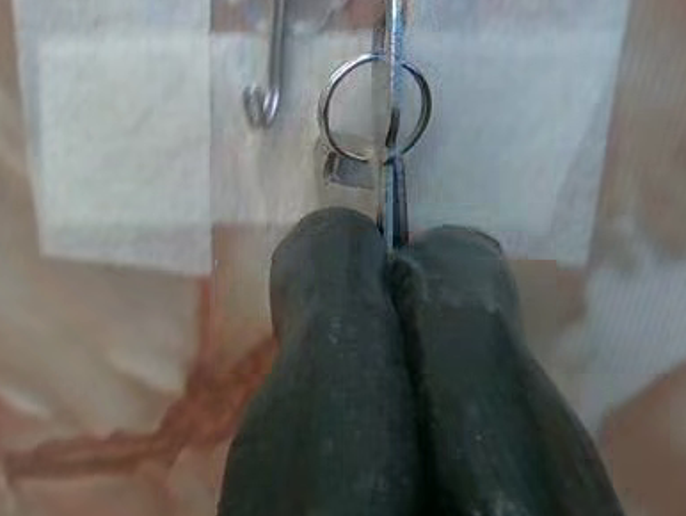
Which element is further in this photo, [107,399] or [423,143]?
[107,399]

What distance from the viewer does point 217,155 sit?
0.410 ft

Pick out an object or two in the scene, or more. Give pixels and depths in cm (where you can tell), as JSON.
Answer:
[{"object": "clear adhesive hook", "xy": [274, 34]}, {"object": "key ring", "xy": [372, 107]}, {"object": "keys", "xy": [386, 162], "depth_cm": 12.1}]

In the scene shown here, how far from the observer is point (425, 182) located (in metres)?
0.123

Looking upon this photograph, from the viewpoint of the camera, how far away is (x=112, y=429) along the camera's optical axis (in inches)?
6.14

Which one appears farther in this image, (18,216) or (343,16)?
(18,216)

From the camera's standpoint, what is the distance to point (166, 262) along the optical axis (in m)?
0.136

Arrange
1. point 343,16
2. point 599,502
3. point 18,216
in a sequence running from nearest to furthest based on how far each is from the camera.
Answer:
point 599,502 < point 343,16 < point 18,216

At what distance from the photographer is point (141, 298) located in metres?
0.140

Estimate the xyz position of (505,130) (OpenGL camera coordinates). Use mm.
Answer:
(27, 21, -118)

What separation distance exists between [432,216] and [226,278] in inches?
1.59

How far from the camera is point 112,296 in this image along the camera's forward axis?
0.461 feet

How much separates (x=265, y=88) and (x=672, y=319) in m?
0.084

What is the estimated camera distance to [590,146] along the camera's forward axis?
0.119 metres

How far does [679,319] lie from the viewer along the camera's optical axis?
13.1cm

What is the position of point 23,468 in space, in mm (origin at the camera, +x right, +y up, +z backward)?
(-72, -48, -164)

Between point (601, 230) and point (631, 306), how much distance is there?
0.017 meters

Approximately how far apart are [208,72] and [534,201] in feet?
0.194
